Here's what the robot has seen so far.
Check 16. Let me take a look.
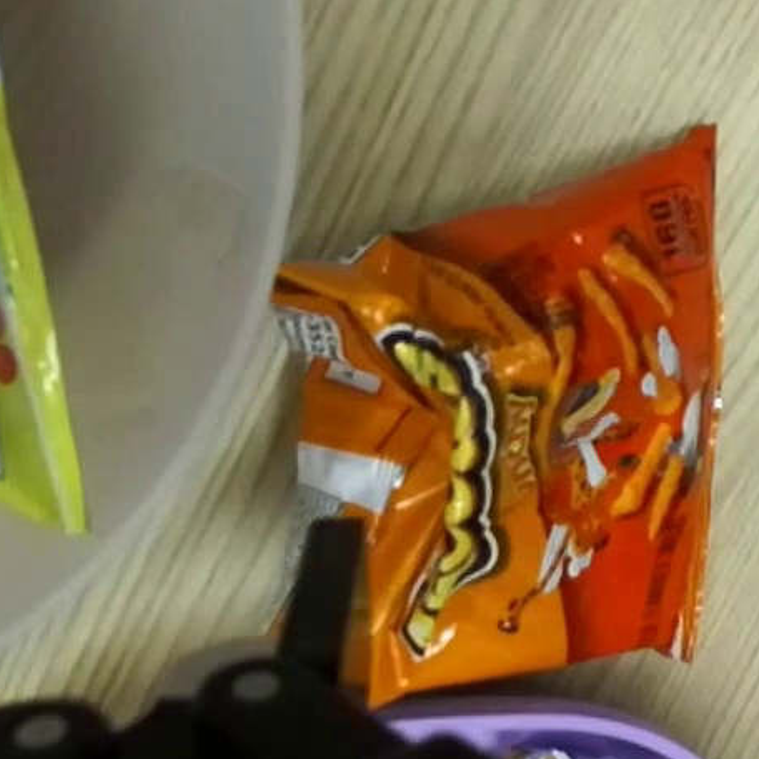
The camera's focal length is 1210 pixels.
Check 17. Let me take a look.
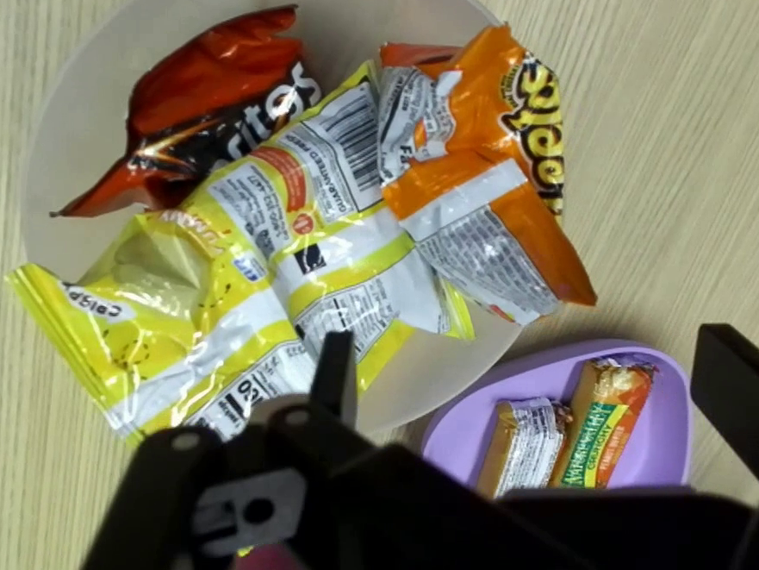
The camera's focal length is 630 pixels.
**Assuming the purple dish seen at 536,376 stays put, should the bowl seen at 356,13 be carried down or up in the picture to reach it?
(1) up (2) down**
(2)

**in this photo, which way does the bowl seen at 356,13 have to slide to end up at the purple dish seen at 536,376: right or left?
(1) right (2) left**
(1)

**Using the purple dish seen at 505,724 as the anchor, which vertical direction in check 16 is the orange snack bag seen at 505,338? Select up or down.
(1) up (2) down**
(1)

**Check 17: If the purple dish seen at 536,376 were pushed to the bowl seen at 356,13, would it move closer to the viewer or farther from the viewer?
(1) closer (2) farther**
(1)

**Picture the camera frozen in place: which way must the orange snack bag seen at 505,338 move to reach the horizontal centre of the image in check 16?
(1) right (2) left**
(2)

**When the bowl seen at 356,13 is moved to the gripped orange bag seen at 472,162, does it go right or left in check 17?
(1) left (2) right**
(2)

